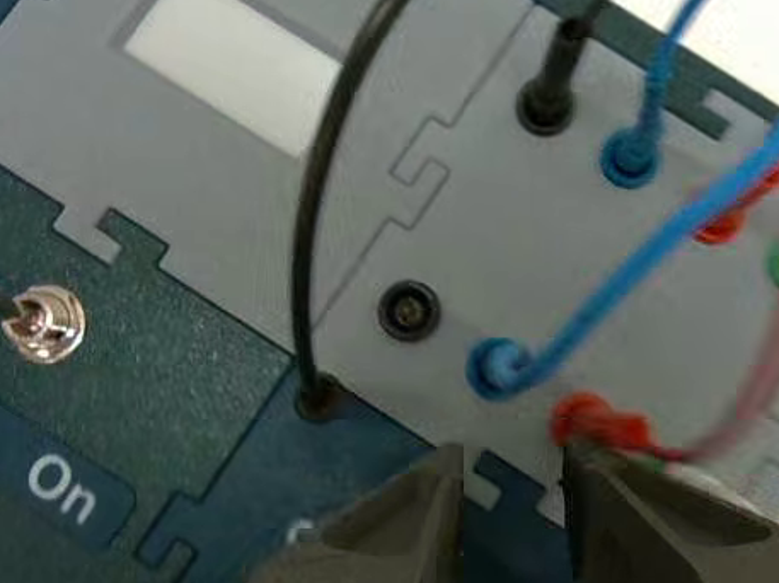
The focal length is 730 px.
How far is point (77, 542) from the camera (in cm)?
15.2
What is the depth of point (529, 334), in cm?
16.1
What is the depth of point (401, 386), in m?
0.159
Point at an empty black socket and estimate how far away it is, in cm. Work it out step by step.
Pixel: (406, 307)
Opposite edges: (387, 290), (431, 334)
Size in pixels = sqrt((431 - 387)^2 + (334 - 290)^2) = 62 px
True size ≈ 1.3 cm
Depth = focal length * true size / size in pixels = 730 * 1.3 / 62 = 15.3 cm
